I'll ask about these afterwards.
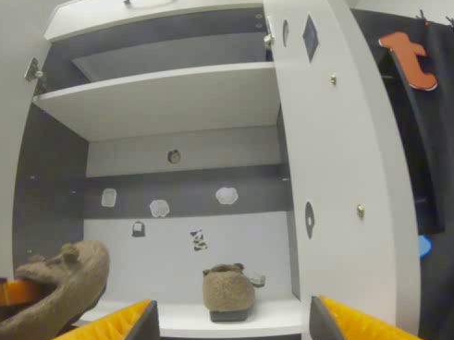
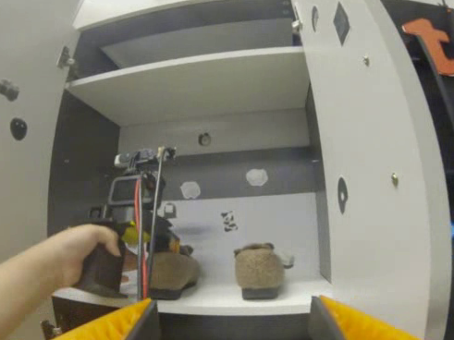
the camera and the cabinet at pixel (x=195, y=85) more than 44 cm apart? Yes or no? yes
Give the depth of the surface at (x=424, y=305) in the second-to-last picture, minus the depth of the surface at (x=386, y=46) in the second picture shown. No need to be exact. 46 cm
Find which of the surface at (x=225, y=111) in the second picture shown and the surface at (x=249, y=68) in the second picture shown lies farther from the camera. the surface at (x=225, y=111) in the second picture shown
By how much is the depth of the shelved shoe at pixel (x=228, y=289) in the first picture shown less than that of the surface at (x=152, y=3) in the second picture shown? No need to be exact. 14 cm
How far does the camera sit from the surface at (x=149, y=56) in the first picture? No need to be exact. 63 cm
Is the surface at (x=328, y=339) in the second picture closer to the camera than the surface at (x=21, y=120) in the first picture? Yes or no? yes
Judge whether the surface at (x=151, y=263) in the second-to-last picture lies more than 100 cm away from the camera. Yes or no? no
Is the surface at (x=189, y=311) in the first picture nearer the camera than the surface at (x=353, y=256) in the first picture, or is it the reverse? the surface at (x=353, y=256) in the first picture
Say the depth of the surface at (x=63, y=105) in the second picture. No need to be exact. 52 cm
